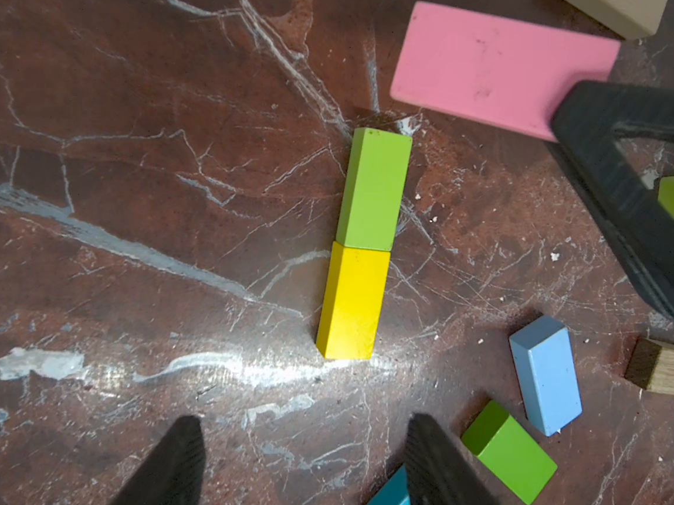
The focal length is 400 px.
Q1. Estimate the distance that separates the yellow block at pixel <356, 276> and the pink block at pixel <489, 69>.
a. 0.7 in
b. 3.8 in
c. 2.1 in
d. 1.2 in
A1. b

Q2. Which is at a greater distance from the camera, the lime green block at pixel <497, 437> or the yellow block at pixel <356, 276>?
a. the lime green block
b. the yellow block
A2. a

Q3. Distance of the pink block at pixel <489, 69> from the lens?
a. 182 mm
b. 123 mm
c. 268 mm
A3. b

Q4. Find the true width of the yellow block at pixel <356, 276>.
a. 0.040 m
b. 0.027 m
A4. b

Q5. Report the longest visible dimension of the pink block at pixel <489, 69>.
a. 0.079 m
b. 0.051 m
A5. b

